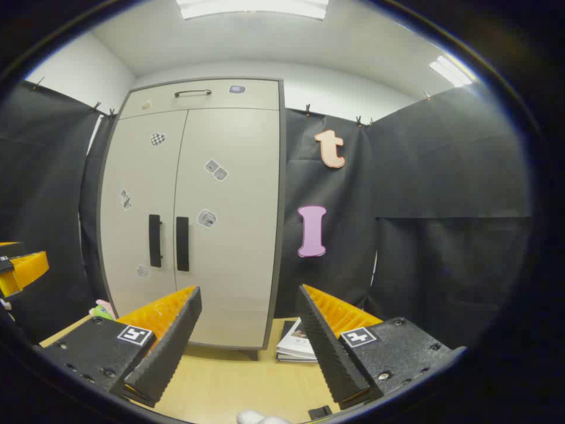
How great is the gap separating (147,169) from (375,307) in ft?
4.84

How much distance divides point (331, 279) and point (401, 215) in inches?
24.16

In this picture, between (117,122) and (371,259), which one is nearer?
(117,122)

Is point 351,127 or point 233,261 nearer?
point 233,261

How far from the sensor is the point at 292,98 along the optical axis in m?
1.15

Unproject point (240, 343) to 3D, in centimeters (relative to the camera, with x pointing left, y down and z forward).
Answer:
(10.7, 46.3, 43.9)

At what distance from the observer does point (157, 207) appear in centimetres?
40.1

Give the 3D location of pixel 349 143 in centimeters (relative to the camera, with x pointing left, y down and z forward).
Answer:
(-47.7, -52.7, 116.6)

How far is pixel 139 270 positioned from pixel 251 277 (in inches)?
12.66

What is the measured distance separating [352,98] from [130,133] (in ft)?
5.30

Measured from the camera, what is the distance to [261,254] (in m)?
0.45

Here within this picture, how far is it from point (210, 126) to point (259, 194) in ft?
0.82

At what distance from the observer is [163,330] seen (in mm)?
68

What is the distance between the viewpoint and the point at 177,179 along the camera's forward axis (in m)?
0.41

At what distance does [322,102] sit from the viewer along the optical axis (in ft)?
3.93

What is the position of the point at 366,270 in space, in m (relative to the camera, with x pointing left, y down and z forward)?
(-0.586, 0.432, 1.141)

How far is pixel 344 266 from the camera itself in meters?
1.11

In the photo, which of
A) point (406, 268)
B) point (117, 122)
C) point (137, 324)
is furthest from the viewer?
point (406, 268)

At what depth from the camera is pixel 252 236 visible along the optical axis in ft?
1.45

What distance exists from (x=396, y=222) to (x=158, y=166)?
1242 millimetres

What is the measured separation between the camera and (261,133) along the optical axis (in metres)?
0.45

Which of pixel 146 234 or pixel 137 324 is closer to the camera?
pixel 137 324

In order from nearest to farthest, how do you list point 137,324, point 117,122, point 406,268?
1. point 137,324
2. point 117,122
3. point 406,268
